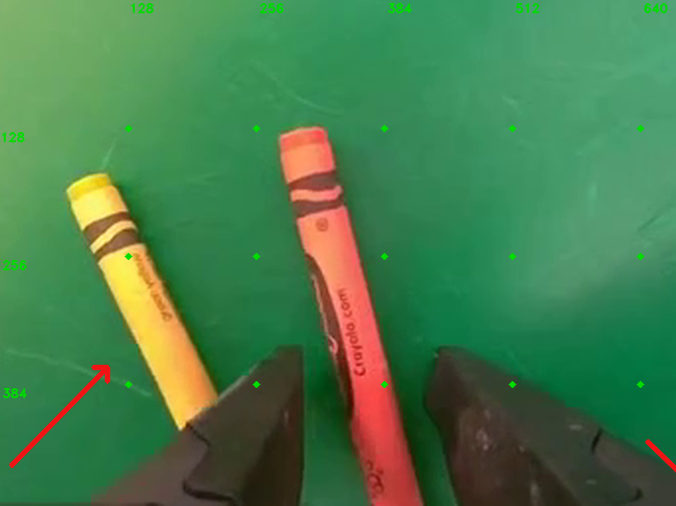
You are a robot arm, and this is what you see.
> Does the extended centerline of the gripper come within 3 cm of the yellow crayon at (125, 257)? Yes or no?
No.
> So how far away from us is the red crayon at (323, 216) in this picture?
About 10.4 cm.
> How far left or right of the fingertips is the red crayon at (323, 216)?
Left: 0.9 cm.
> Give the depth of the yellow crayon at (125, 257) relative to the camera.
About 11.0 cm.
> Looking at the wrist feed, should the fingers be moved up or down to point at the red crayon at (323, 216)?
Up.
